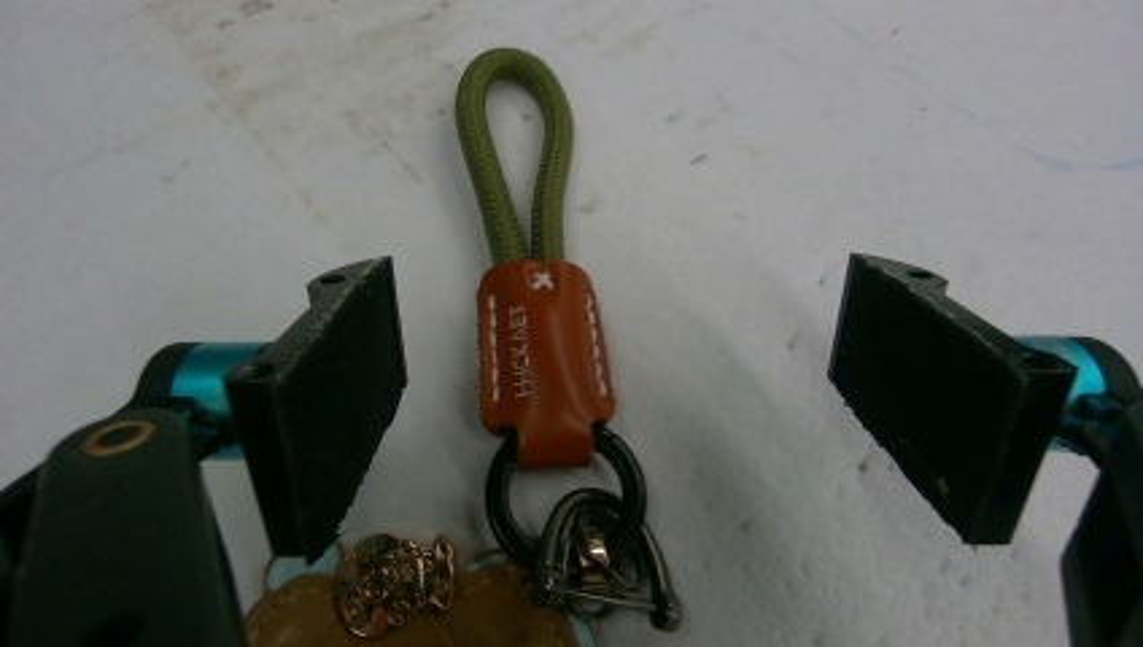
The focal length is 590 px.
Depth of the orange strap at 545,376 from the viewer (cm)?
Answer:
Approx. 10.2 centimeters
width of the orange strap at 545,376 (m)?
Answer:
Approx. 0.023 meters
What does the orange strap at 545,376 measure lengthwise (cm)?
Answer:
Approx. 3.8 centimeters
